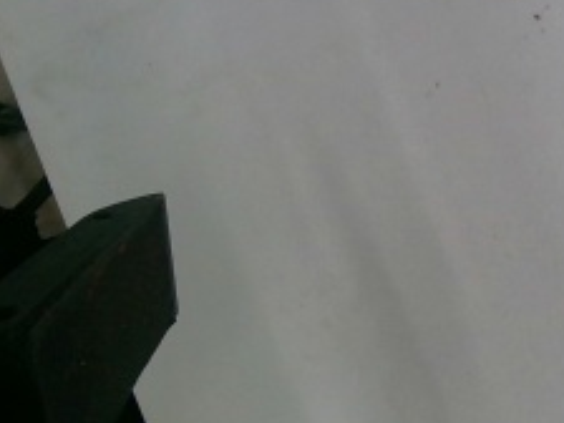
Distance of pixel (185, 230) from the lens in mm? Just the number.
206
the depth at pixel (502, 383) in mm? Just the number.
193
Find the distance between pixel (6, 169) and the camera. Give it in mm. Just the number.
876
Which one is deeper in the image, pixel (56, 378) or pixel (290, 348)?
pixel (290, 348)
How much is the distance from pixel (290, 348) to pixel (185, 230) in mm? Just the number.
57
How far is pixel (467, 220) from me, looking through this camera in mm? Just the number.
193
